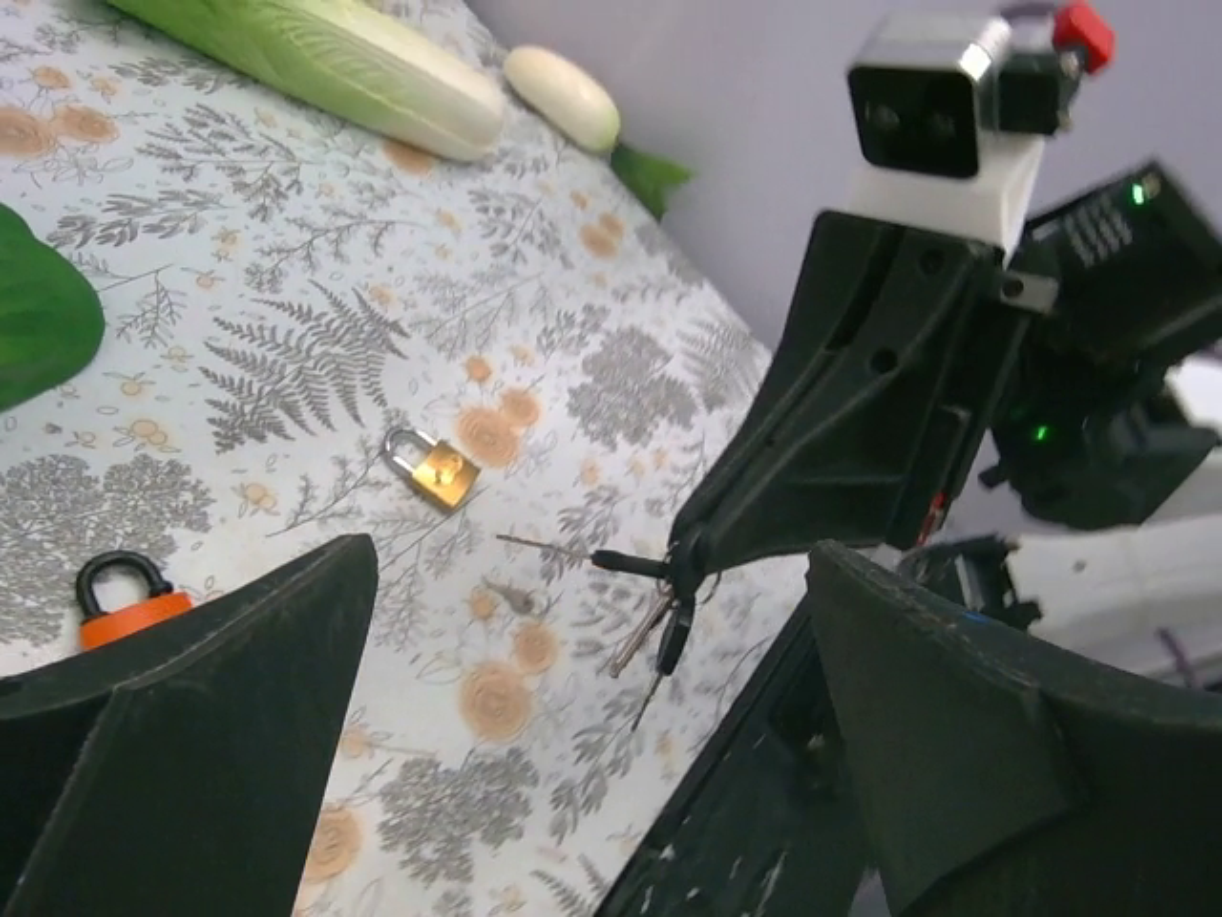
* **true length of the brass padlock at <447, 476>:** 5.9cm
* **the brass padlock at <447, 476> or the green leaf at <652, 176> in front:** The brass padlock
